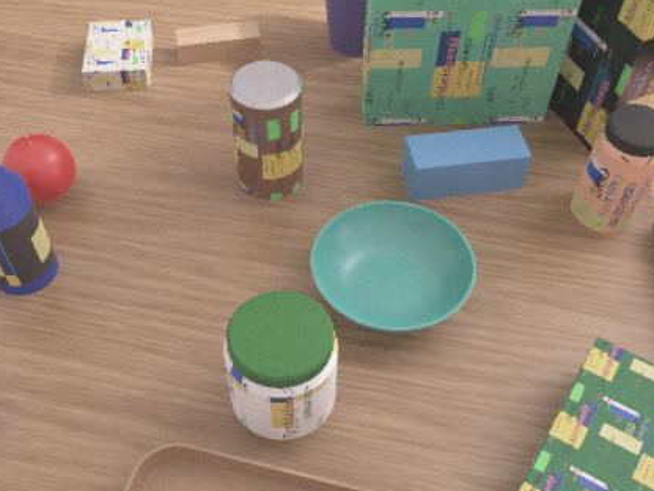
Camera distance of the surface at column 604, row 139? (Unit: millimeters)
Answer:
approx. 686 mm
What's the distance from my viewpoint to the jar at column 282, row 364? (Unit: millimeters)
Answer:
approx. 531 mm
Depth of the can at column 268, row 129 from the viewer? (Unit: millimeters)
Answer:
approx. 690 mm
